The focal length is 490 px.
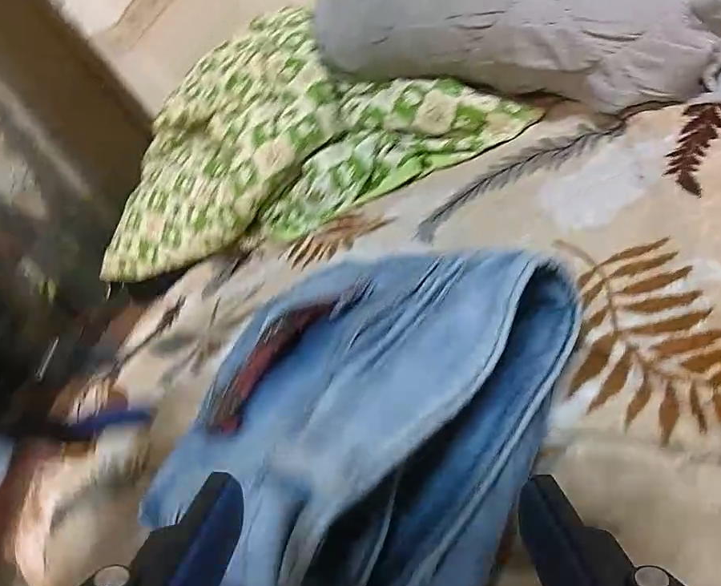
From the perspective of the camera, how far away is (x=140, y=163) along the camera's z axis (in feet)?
4.057

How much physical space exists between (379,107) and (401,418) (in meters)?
0.481

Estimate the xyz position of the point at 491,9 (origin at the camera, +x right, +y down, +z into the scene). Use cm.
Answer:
(12.1, -27.6, 40.6)

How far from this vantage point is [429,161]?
0.526 metres

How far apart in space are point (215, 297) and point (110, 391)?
0.572ft

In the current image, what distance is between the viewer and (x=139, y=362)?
0.554m

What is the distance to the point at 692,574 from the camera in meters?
0.131

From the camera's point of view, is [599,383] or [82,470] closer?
[599,383]

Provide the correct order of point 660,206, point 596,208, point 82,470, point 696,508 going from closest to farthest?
1. point 696,508
2. point 660,206
3. point 596,208
4. point 82,470

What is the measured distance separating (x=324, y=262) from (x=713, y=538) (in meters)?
0.419

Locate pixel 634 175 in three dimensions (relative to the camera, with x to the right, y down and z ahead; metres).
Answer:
(0.205, -0.094, 0.326)

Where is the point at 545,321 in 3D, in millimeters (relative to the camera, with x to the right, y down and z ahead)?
(82, 11, 209)

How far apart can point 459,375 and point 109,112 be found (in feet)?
4.368

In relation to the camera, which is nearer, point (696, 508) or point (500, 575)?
point (696, 508)

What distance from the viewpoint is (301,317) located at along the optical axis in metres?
0.260

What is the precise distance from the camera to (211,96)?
73.8 centimetres

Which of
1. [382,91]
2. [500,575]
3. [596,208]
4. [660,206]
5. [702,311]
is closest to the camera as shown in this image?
[500,575]

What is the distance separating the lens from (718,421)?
0.554 ft

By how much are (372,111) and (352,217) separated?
14.7cm

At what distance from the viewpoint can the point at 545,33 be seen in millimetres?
376

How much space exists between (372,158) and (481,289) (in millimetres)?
382

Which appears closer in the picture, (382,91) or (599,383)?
(599,383)

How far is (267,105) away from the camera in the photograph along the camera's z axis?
0.620 m
